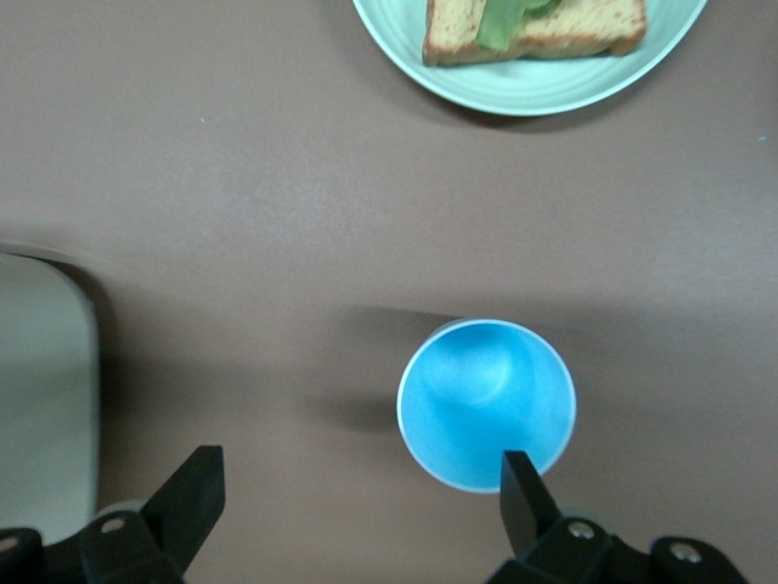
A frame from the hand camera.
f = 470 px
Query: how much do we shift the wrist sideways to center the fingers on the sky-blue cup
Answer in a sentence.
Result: That's 2.6 inches right.
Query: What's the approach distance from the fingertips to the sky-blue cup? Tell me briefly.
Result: About 4.7 inches, forward only.
